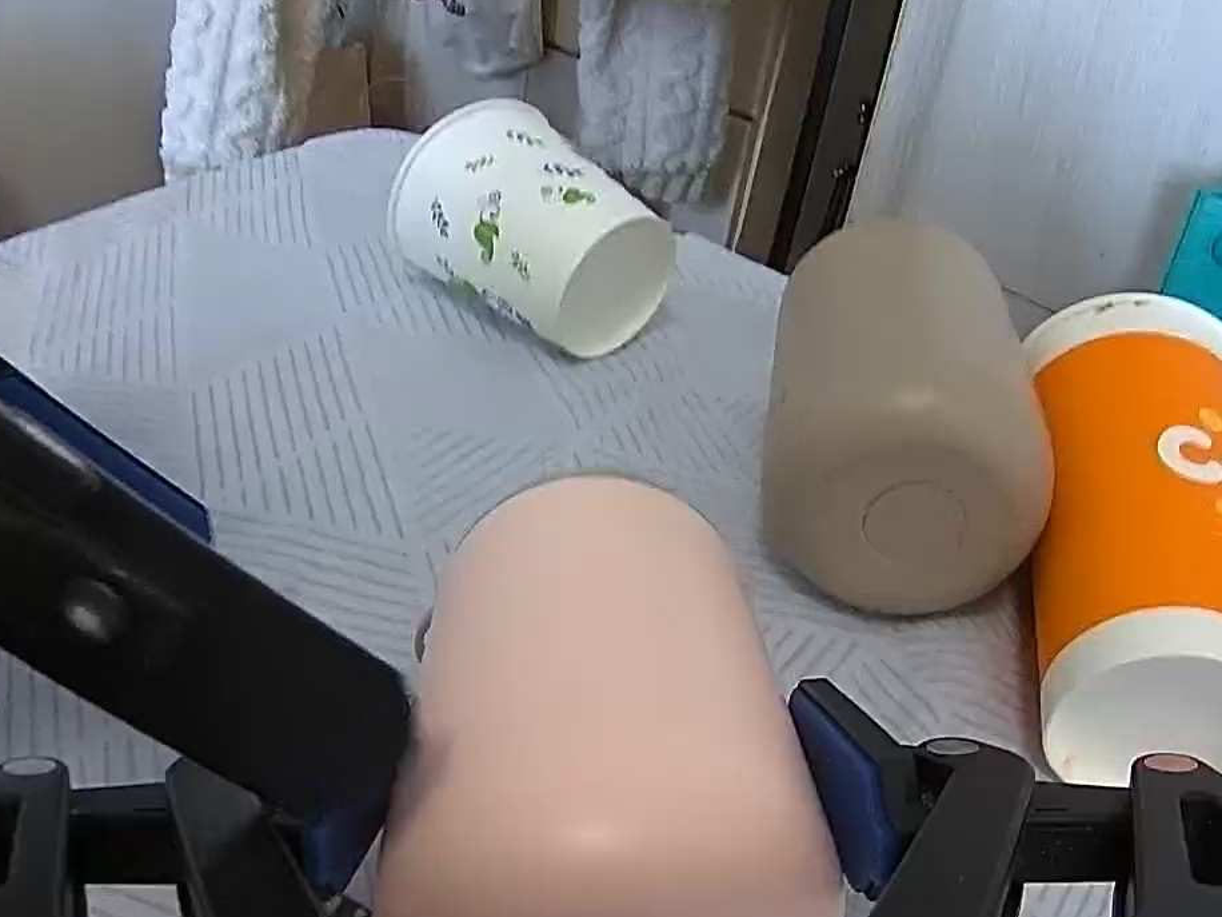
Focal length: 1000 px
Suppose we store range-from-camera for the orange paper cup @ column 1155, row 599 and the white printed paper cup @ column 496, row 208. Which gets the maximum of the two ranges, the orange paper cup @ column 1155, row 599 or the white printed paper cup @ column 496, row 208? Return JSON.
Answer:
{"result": "the white printed paper cup"}
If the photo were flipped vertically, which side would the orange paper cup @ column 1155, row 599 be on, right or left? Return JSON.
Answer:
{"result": "right"}
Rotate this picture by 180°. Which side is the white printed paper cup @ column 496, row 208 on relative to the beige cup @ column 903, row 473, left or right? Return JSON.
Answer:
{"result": "right"}
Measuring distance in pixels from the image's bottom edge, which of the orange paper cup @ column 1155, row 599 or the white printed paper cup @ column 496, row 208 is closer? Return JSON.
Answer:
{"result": "the orange paper cup"}
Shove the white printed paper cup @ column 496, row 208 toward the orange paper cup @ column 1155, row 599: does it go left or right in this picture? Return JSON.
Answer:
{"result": "right"}
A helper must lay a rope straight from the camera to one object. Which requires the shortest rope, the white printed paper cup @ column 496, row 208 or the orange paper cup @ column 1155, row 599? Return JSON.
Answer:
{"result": "the orange paper cup"}
